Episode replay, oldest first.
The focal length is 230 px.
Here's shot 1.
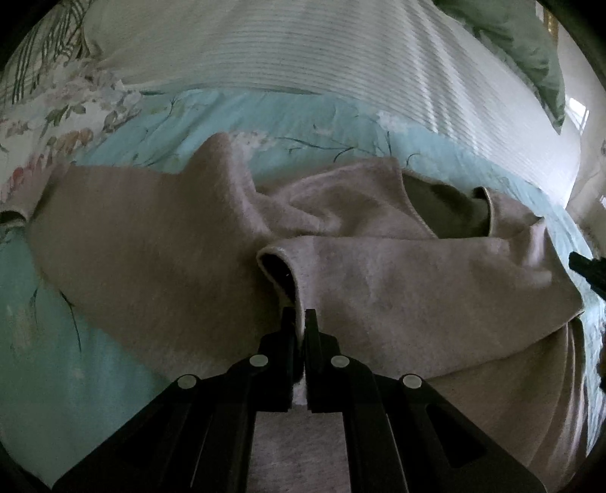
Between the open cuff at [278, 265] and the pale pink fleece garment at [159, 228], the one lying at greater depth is the pale pink fleece garment.
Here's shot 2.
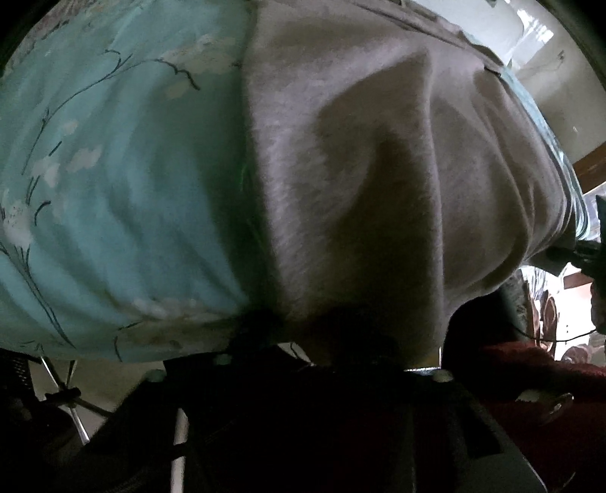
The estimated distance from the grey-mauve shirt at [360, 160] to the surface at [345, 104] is 0.026 meters.
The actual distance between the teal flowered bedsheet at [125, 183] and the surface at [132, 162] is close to 0.008 meters.
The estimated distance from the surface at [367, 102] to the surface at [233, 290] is 0.101 meters.
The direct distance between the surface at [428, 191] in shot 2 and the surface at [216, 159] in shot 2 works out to 0.086 meters.
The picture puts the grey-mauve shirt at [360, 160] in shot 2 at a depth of 0.089 meters.
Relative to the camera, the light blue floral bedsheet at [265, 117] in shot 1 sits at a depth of 0.278 meters.
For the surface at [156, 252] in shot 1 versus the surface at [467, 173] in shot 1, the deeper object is the surface at [467, 173] in shot 1.
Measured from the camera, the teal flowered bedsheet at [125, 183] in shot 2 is 0.065 meters away.
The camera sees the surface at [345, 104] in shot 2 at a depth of 0.083 meters.
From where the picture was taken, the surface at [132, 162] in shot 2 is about 0.066 meters away.
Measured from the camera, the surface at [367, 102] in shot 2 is 0.084 meters away.
